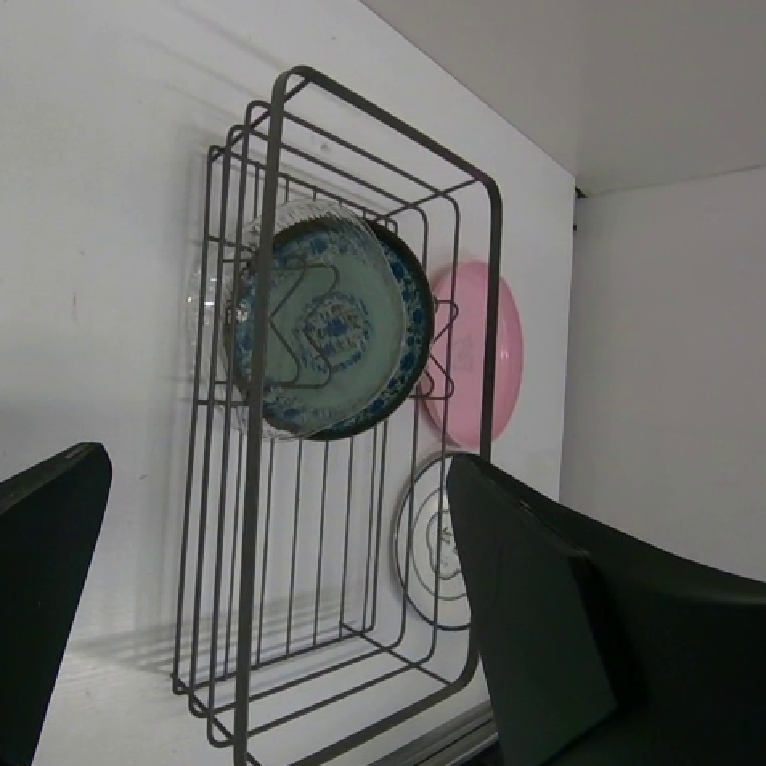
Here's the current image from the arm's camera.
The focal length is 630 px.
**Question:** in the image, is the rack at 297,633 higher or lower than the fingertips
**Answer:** The rack at 297,633 is lower in the image.

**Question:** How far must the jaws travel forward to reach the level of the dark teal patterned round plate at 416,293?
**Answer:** 22.1 centimetres ahead.

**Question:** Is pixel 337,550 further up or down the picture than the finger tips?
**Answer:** Pixel 337,550 is further down in the picture.

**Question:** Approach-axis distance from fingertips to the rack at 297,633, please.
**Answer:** 9.2 centimetres ahead.

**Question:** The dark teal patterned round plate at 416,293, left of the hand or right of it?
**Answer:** The dark teal patterned round plate at 416,293? right.

